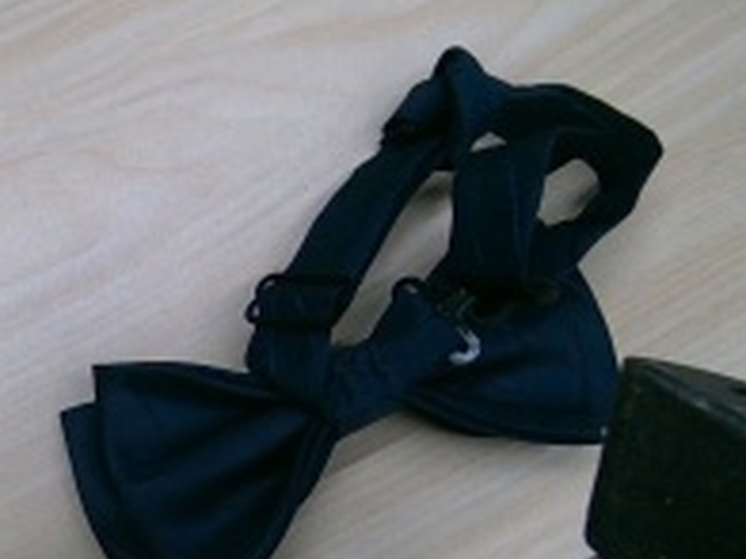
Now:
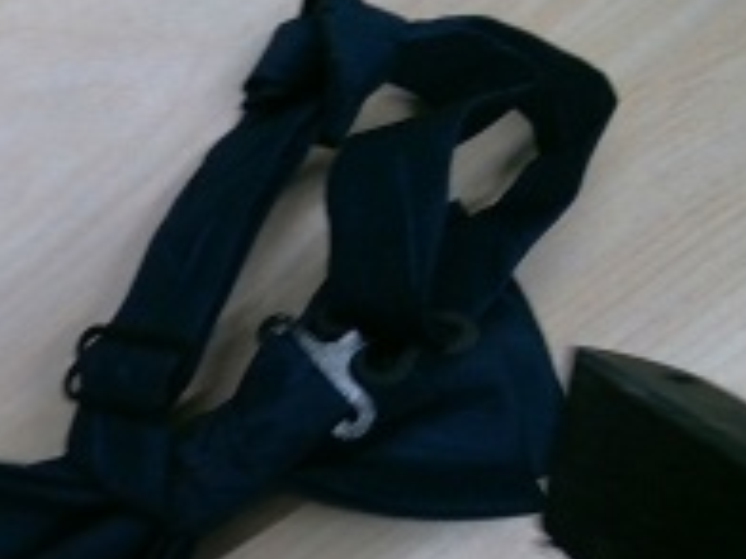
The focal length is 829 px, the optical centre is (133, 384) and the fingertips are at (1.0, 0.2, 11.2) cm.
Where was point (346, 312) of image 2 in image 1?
[461, 277]
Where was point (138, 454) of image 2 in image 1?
[307, 358]
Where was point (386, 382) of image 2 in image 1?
[490, 323]
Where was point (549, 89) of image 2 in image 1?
[613, 144]
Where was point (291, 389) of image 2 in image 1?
[418, 326]
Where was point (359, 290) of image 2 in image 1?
[474, 257]
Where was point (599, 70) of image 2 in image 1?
[653, 132]
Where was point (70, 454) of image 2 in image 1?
[248, 362]
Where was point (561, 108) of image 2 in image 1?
[620, 158]
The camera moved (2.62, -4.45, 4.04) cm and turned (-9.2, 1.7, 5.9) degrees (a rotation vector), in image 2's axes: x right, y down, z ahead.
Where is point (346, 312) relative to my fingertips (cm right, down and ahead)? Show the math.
Match in image 1: (461, 277)
Lens distortion: small
With the camera's turn undone = (461, 277) rotated by (9.2, -1.7, -5.9) degrees = (425, 106)
Disparity in y = 106 - 312 = -206 px
Pixels from centre = 106 - 384 = -278 px
Depth = (focal length × move down - pixels from centre × move ahead) / disparity = (829 × (-4.45) - (-278) × 4.04) / (-206) = (-3689.05 - (-1123.12)) / (-206) = -2565.93 / (-206) = 12.5 cm
Right of the camera = (x - centre x) × depth / focal length = (346 - 133) × 12.5 / 829 = 3.2 cm
Down from the camera = (y - centre y) × depth / focal length = (312 - 384) × 12.5 / 829 = -1.1 cm
Offset = (right, down, depth) - fingertips = (3.2, -1.1, 12.5) - (1.0, 0.2, 11.2) = (2.2, -1.3, 1.3) cm
Would closing now pinch that exact spot? no
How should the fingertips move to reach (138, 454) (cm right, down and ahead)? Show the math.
Match in image 1: (307, 358)
Lens distortion: small
With the camera's turn undone = (307, 358) rotated by (9.2, -1.7, -5.9) degrees = (274, 207)
Disparity in y = 207 - 454 = -247 px
Pixels from centre = 207 - 384 = -177 px
Depth = (focal length × move down - pixels from centre × move ahead) / disparity = (829 × (-4.45) - (-177) × 4.04) / (-247) = (-3689.05 - (-715.08)) / (-247) = -2973.97 / (-247) = 12.0 cm
Right of the camera = (x - centre x) × depth / focal length = (138 - 133) × 12.0 / 829 = 0.1 cm
Down from the camera = (y - centre y) × depth / focal length = (454 - 384) × 12.0 / 829 = 1.0 cm
Offset = (right, down, depth) - fingertips = (0.1, 1.0, 12.0) - (1.0, 0.2, 11.2) = (-0.9, 0.8, 0.8) cm
Would closing now pinch that exact spot? maybe
